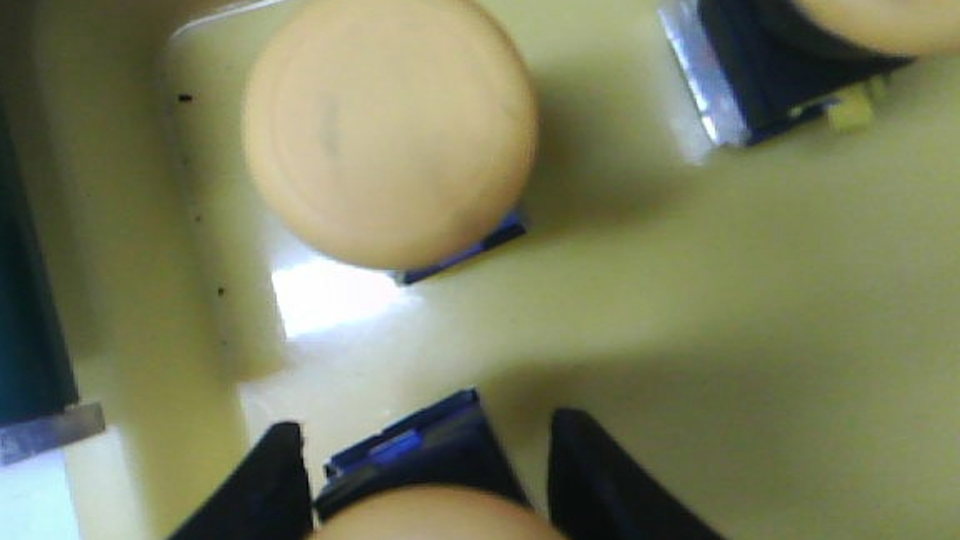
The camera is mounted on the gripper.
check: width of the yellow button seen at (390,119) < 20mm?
Nope

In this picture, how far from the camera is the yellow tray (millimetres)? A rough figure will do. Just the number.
169

